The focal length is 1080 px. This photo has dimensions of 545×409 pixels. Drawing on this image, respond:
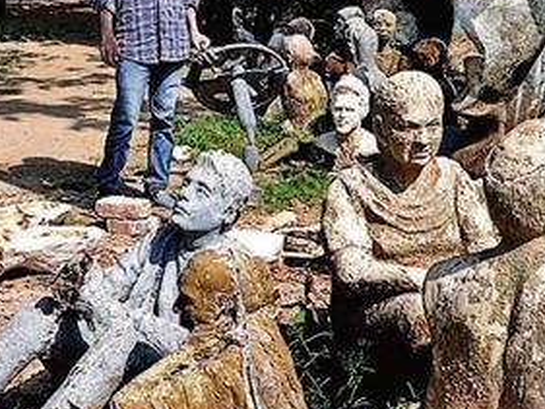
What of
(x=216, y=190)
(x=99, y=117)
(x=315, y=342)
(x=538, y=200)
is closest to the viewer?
(x=538, y=200)

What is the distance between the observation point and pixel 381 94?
3441 millimetres

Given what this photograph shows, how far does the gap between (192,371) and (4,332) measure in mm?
947

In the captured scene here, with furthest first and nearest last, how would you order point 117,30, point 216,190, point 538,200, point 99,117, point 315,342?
point 99,117, point 117,30, point 315,342, point 216,190, point 538,200

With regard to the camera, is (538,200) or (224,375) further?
(224,375)

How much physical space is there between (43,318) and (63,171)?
4.38 m

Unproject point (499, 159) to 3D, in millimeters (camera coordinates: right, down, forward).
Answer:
(508, -100, 2416)

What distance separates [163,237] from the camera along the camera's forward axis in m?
3.47

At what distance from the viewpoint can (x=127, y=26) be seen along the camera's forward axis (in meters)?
6.12

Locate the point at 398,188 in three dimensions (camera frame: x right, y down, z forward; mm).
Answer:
(416, -51, 3573)

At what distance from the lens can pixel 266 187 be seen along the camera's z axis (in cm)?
704

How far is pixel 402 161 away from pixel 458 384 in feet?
3.57

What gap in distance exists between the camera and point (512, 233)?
2.44m

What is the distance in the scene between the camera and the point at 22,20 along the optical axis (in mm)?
18879

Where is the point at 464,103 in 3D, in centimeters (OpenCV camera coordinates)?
(113, -59, 635)

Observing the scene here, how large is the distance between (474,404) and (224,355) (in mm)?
676

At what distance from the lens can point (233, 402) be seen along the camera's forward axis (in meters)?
2.84

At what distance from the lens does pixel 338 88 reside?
647 centimetres

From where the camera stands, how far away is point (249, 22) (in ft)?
42.2

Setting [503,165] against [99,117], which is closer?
[503,165]

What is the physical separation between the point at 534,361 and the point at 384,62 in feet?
20.4

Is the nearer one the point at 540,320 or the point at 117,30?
the point at 540,320

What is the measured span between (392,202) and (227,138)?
4956mm
